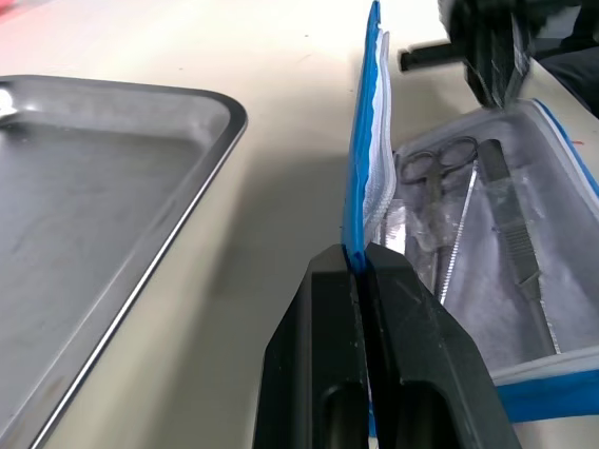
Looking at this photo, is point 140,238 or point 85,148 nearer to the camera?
point 140,238

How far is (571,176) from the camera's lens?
158 mm

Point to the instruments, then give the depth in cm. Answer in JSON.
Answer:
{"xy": [509, 215], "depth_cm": 16.4}

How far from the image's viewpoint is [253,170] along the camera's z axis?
24.5 cm

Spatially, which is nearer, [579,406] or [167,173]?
[579,406]

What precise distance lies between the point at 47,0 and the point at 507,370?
2.322 ft

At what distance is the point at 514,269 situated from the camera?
0.148m

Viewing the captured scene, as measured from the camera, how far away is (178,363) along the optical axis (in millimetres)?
153

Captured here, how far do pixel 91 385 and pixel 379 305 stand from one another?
12.5cm

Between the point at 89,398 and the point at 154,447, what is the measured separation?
0.103ft

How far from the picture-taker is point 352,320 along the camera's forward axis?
66 mm

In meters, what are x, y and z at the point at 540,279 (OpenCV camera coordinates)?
(0.082, 0.019, 0.139)

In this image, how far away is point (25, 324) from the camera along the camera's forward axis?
172mm

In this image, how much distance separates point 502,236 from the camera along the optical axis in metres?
0.159

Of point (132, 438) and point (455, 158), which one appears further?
point (455, 158)

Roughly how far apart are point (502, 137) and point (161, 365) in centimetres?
18.3

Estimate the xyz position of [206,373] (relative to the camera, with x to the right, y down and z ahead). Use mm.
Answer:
(-33, 53, 150)

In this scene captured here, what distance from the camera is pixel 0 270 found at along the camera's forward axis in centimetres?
19.3
